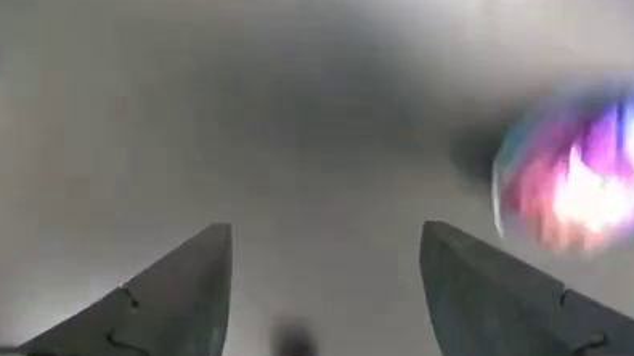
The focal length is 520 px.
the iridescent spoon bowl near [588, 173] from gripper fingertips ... 10.3 centimeters
